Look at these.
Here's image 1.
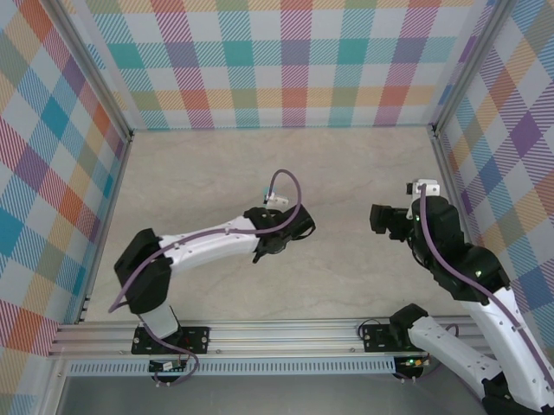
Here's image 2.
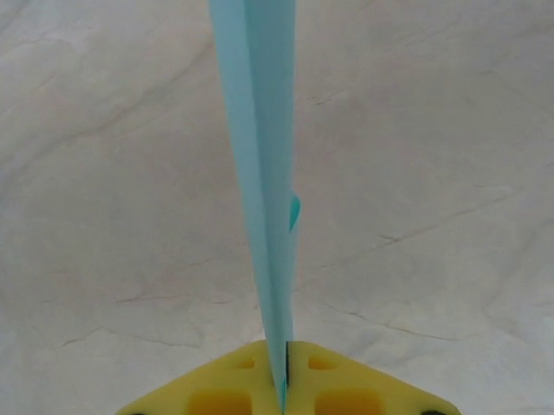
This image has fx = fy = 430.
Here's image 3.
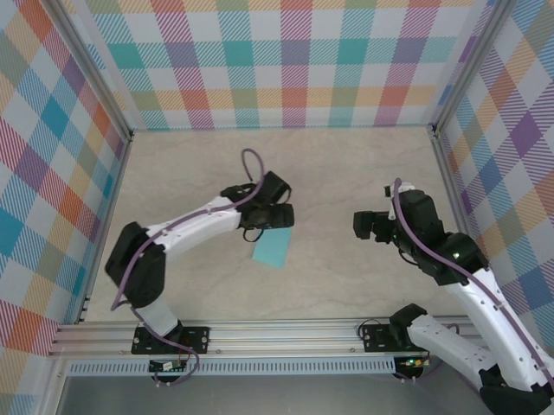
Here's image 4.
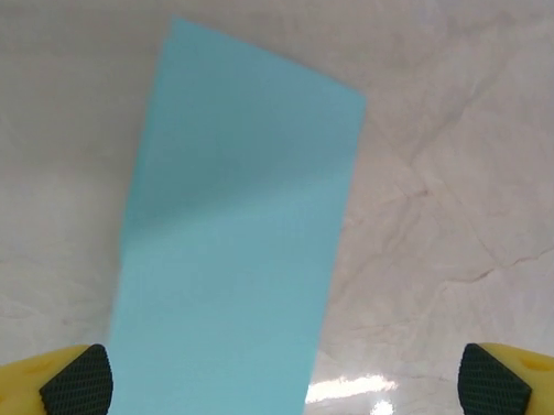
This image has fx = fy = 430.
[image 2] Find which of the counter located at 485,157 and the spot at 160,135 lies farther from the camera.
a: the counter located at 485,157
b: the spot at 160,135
b
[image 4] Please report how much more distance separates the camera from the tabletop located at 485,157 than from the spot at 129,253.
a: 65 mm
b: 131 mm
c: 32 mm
c
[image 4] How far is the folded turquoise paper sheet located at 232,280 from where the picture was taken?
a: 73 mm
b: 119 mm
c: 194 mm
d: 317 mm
c
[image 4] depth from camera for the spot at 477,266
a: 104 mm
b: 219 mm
b
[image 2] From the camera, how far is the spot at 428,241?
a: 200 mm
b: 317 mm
a
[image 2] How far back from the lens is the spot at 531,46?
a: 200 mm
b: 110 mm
a
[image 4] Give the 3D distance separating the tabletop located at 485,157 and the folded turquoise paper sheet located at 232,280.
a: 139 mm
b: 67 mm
a
